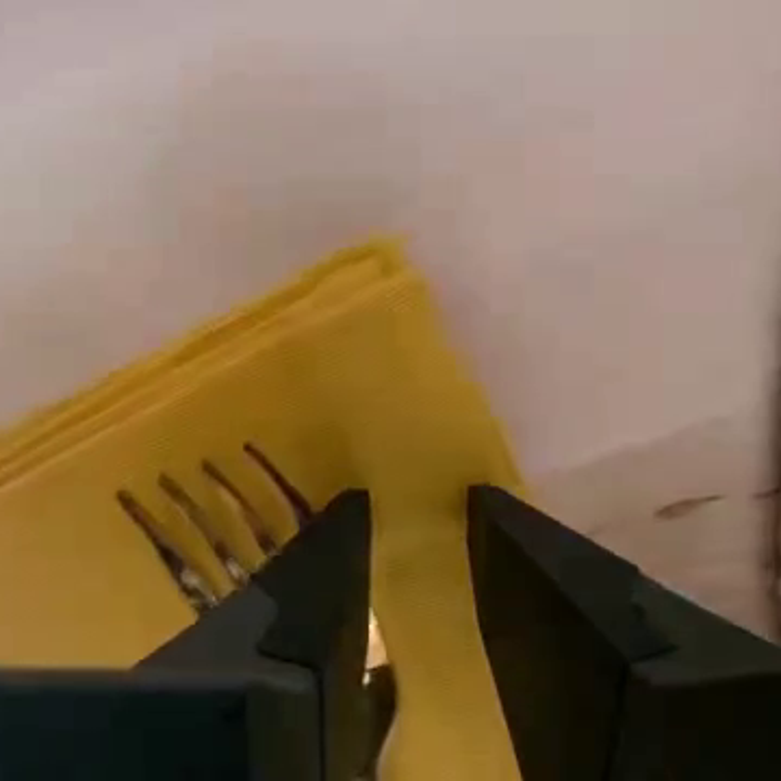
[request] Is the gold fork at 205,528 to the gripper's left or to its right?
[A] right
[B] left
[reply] [B]
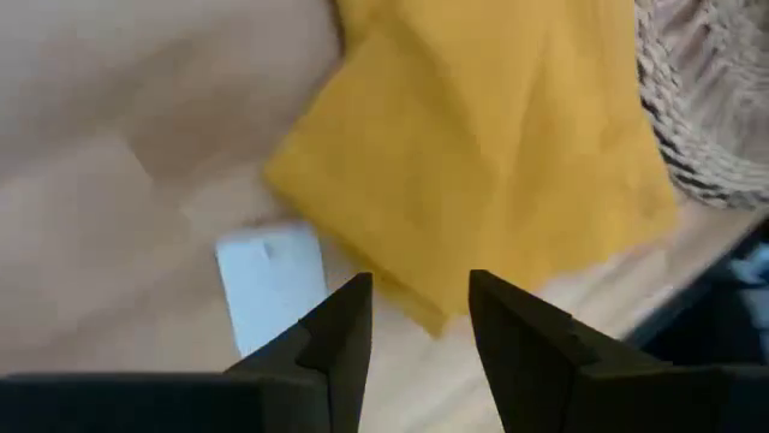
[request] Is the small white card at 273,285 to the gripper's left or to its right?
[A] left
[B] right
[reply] [A]
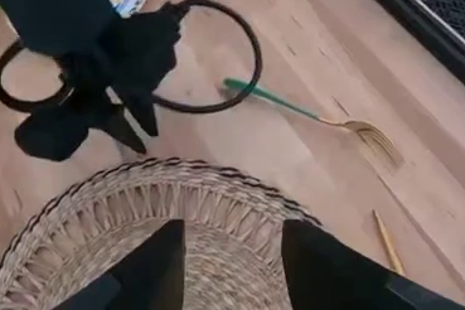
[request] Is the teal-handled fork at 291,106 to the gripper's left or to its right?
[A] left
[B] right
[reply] [B]
